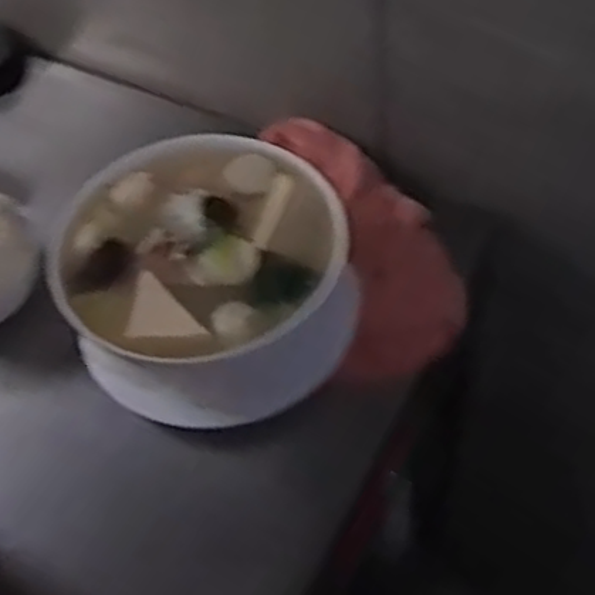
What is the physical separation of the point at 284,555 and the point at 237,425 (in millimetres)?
89

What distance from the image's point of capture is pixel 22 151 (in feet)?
2.92

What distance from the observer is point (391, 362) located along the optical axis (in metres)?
0.61

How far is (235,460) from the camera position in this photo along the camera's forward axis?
1.953 feet

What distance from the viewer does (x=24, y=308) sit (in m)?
0.68

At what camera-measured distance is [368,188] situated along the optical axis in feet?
2.25

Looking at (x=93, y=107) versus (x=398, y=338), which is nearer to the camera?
(x=398, y=338)

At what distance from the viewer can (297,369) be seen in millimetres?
616

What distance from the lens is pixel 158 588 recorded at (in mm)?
571

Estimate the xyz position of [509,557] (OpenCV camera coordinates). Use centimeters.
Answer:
(20.5, 25.1, 87.3)

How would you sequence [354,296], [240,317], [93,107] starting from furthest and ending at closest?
[93,107] > [354,296] > [240,317]

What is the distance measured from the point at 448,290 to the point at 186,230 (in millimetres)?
196

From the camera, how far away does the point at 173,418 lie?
605mm

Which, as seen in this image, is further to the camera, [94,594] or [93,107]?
[93,107]

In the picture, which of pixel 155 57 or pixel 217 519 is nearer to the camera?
pixel 217 519

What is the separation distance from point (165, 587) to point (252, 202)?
25.2 centimetres

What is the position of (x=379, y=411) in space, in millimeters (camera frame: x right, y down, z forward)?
(55, 76, 607)

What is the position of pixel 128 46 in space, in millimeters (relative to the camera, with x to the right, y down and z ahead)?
(-165, -247, 896)

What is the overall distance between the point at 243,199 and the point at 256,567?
9.47 inches

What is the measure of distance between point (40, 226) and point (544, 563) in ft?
1.84

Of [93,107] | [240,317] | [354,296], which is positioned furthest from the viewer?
[93,107]

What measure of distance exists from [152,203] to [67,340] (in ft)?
0.40

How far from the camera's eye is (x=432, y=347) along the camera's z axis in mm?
635
